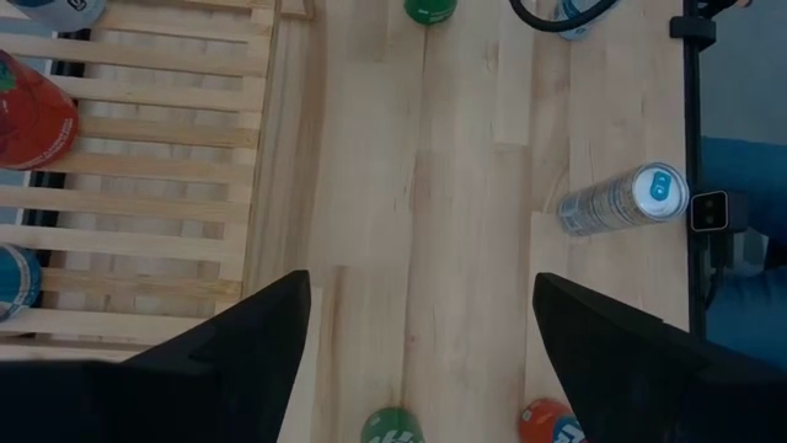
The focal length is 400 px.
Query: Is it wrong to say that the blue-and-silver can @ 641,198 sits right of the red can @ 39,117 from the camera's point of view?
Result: No
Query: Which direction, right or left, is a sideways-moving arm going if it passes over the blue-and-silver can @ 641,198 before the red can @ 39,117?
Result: Left
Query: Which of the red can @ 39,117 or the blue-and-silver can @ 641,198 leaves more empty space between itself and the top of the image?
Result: The blue-and-silver can
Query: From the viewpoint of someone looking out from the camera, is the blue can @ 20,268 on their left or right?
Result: Left
